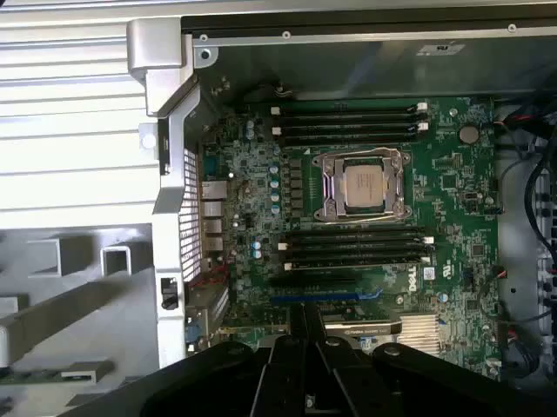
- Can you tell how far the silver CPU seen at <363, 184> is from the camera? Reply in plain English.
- Roughly 351 mm.
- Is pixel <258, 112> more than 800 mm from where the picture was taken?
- no
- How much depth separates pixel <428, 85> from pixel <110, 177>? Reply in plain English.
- Approximately 54 mm.
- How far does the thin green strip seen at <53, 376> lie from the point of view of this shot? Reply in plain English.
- Its depth is about 363 mm.
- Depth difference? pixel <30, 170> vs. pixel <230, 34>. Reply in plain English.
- The gap is 172 mm.
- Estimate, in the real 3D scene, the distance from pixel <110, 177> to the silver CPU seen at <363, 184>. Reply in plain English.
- 275 mm or so.
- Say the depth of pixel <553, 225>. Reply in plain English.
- About 346 mm.
